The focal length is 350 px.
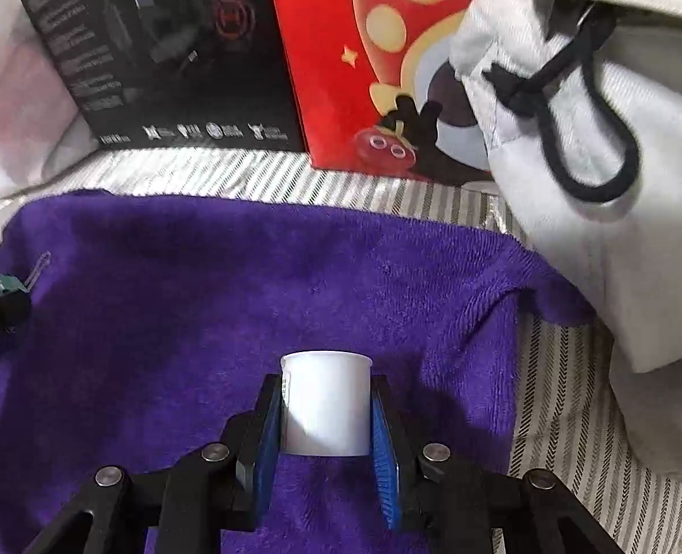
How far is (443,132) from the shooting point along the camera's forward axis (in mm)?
150

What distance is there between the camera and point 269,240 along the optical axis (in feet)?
0.49

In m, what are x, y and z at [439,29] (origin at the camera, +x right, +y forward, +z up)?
(0.038, 0.107, 0.095)

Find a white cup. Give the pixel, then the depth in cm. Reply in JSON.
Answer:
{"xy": [326, 403], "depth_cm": 9.2}

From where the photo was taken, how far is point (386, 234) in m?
0.14

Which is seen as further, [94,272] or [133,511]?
[94,272]

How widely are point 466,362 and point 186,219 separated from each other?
137 mm

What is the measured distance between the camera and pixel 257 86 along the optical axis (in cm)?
18.1

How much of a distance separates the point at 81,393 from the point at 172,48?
0.20m

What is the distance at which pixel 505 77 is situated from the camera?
7.5 centimetres

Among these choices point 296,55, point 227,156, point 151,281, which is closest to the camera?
point 296,55

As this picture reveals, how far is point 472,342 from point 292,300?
0.258 ft

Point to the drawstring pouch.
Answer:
[664,225]

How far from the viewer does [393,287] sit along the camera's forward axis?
13.9cm

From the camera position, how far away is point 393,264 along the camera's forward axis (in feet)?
0.45

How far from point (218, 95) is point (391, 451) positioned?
0.702 feet

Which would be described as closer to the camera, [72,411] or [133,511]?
[133,511]

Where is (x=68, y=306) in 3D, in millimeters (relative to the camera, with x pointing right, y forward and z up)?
(-169, 171, -16)

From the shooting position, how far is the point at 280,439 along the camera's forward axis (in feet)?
0.31
